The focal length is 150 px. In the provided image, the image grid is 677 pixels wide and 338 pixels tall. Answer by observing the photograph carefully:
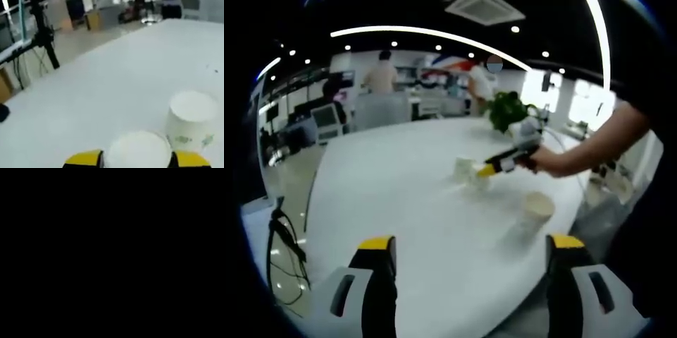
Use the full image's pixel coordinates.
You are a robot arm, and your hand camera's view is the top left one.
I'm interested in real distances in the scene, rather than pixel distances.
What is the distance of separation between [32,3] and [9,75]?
166.2cm

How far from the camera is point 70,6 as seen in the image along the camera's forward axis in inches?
193.74

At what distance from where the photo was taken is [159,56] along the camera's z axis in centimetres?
43.4

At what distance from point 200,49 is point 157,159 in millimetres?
445

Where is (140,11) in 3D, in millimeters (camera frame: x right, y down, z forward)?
(872, -2356, 4480)

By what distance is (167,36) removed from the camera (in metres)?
0.603

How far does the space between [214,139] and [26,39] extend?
600mm

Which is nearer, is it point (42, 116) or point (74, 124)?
point (74, 124)

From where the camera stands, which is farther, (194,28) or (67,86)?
(194,28)

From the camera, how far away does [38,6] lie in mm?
544

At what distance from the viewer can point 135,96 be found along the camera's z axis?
0.304m

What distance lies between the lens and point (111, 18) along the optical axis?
178.00 inches

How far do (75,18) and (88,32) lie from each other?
94.6 cm

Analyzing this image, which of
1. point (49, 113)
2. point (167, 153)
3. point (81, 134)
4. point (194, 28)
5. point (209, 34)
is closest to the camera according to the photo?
point (167, 153)

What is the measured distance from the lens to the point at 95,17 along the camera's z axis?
445.9cm

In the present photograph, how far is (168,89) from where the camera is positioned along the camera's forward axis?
291 mm

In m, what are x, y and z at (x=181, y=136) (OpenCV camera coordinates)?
(0.067, 0.052, 0.131)

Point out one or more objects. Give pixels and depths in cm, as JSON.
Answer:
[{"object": "tripod stand", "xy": [39, 33], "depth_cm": 60.1}]
